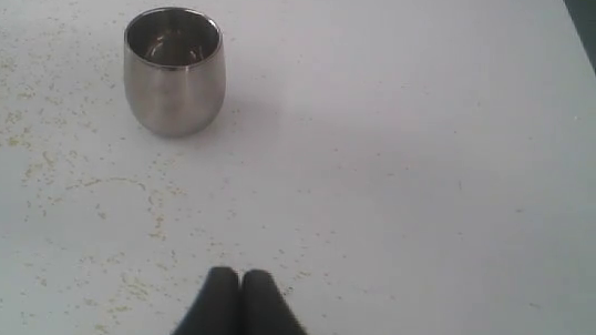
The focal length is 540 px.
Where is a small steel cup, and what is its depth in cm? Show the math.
Location: (173, 51)
Endpoints: (175, 8), (175, 136)
Size in the image = 136 - 8 = 128 px
Physical size ≈ 9.2 cm
Distance = focal length * physical size / size in the image = 540 * 9.2 / 128 = 38.8 cm
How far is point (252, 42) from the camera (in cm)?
49.3
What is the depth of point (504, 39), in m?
0.52
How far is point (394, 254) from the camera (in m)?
0.36
